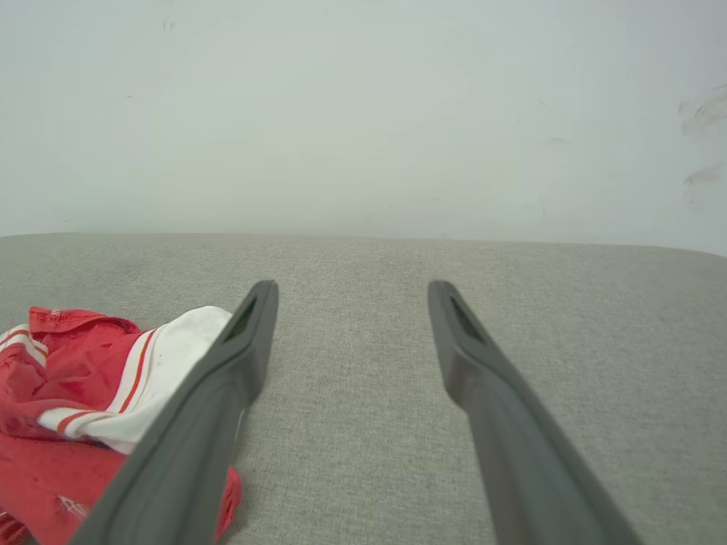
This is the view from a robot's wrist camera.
Say the depth of the spot at pixel [373, 521]. Answer: Its depth is about 19.9 cm.
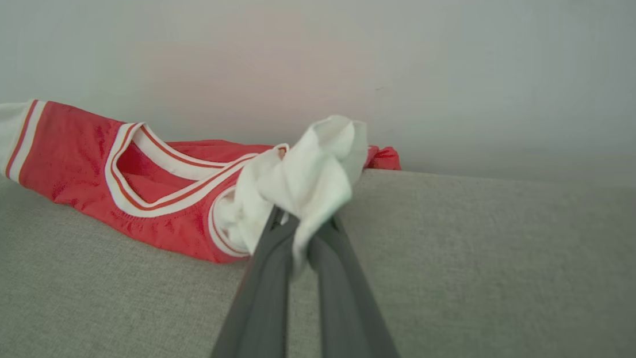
Say the depth of the spot at pixel [367, 220]. Answer: Its depth is about 20.7 cm.
